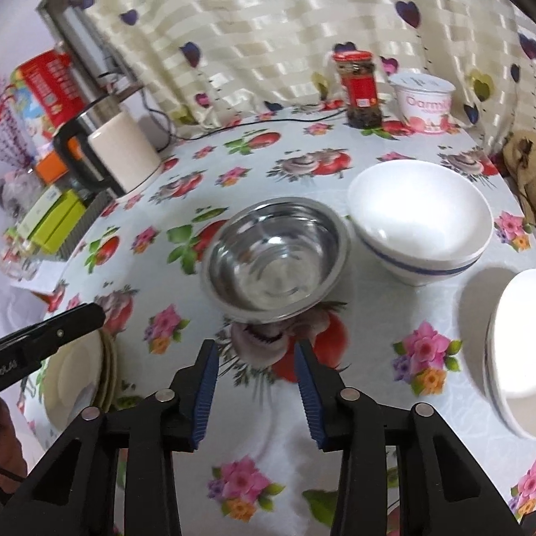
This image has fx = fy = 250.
Q: What would you say the width of the steel bowl at x=276, y=259 is (centimeters)? Format: JSON
A: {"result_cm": 12.5}
Q: Do you think the steel bowl at x=276, y=259 or the kettle at x=120, y=157 is closer to the camera? Format: JSON
A: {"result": "steel bowl"}
